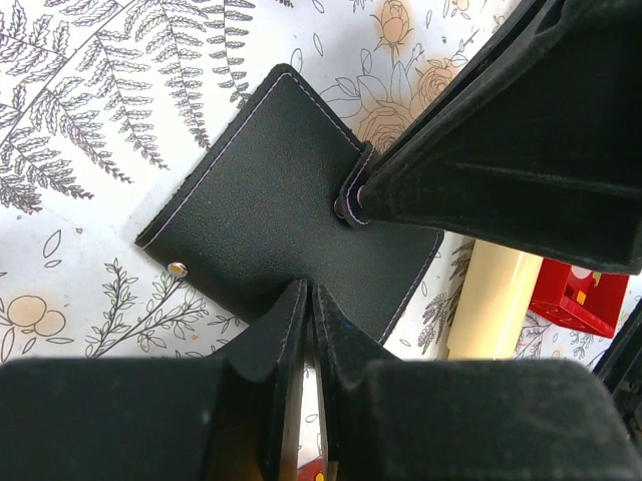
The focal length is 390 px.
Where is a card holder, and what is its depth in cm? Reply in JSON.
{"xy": [251, 224], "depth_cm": 13.9}
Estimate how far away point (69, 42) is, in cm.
12.0
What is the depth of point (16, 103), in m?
0.115
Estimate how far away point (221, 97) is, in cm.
14.3
